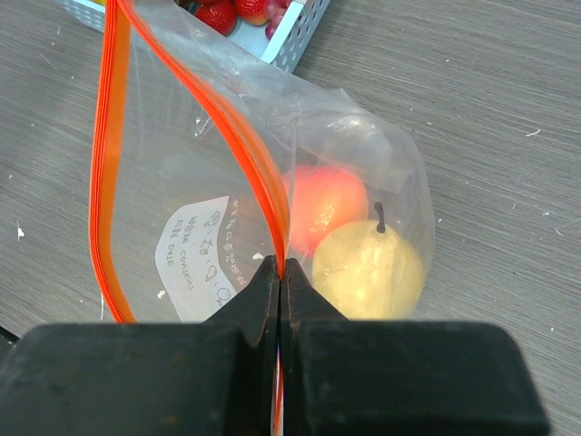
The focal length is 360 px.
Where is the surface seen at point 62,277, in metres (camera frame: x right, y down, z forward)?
(-0.242, 0.060, 0.383)

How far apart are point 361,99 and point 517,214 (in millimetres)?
175

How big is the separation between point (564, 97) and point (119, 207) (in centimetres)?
44.1

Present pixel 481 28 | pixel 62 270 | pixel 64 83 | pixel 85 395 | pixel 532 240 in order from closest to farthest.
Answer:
pixel 85 395
pixel 532 240
pixel 481 28
pixel 62 270
pixel 64 83

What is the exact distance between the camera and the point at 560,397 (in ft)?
0.939

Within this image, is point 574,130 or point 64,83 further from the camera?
point 64,83

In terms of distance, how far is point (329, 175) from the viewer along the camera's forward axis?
297 millimetres

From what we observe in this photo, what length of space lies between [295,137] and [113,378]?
29.7 centimetres

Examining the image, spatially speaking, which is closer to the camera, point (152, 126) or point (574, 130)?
point (574, 130)

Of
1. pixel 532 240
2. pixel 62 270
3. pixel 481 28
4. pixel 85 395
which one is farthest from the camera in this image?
pixel 62 270

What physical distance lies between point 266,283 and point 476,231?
10.50 inches

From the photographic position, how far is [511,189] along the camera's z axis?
0.312 m

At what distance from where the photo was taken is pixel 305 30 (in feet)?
1.052

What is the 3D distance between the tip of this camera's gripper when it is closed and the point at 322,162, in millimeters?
179

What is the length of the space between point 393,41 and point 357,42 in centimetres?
3.5

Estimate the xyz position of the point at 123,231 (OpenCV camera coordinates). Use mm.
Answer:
(-172, 10, 376)

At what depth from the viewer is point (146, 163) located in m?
0.379

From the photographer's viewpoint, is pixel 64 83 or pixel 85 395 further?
pixel 64 83

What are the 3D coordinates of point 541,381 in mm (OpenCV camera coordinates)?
(210, 131, 290)

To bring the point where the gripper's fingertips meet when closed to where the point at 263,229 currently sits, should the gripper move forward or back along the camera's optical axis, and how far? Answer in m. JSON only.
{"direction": "forward", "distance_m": 0.193}

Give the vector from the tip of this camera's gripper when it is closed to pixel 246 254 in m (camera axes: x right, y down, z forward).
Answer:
(-0.036, 0.014, 0.197)

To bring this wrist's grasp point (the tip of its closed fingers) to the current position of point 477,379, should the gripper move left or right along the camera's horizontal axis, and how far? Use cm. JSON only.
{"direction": "right", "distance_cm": 1.9}

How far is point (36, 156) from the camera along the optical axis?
16.08 inches

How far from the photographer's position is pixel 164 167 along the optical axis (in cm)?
37.4

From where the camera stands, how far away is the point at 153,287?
362 mm

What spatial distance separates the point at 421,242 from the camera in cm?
31.5

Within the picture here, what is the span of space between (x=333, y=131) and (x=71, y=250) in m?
0.305
